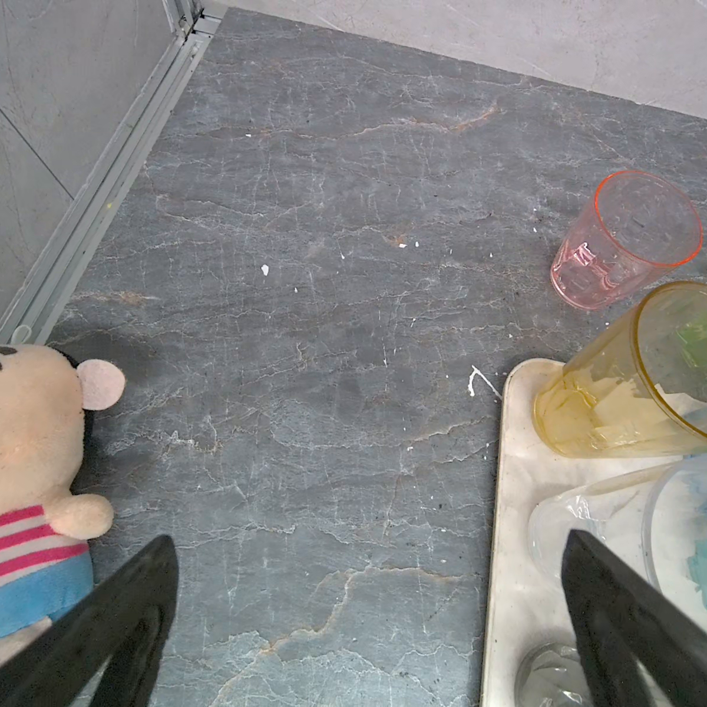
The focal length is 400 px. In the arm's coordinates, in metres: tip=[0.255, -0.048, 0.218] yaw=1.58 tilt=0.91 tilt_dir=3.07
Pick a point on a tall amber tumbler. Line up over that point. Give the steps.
Tall amber tumbler: pixel (623, 401)
Spot straight below the gripper: (345, 546)
Gap right in the picture: about 0.142 m
Gap up in the picture: about 0.066 m
Picture right, in the arm's axes = (cos(yaw), sin(yaw)) = (cos(1.58), sin(1.58)) = (-0.009, 1.000)
Picture up, in the arm's axes = (-sin(yaw), cos(yaw)) = (-1.000, -0.009)
Move = gap right * picture right + gap up * picture up = 0.142 * (-0.009, 1.000) + 0.066 * (-1.000, -0.009) = (-0.067, 0.141) m
Goal = tip + move = (0.255, -0.048) + (-0.067, 0.141) = (0.188, 0.093) m
Length of the move = sqrt((-0.067)^2 + 0.141^2) = 0.156 m
Lined up before the move (within 0.02 m)? 0.156 >= 0.02, so no
